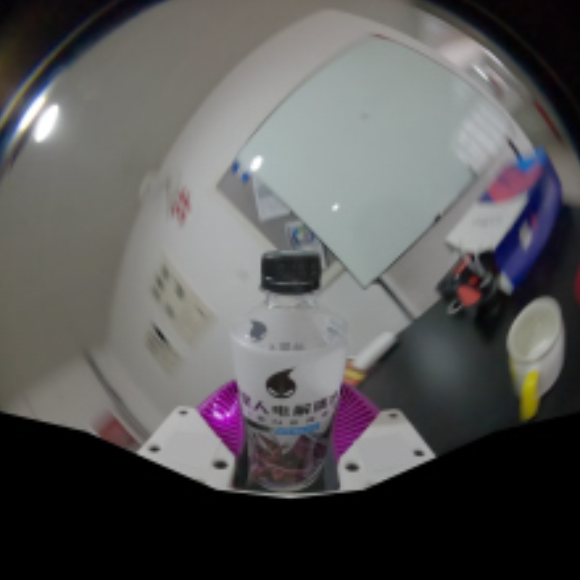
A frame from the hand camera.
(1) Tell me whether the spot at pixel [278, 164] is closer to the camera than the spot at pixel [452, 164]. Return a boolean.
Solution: False
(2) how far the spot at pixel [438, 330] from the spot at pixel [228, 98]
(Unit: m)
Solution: Around 1.84 m.
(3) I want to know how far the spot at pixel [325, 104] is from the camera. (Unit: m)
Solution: Around 0.77 m.
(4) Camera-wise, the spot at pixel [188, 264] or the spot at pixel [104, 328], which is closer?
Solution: The spot at pixel [188, 264].
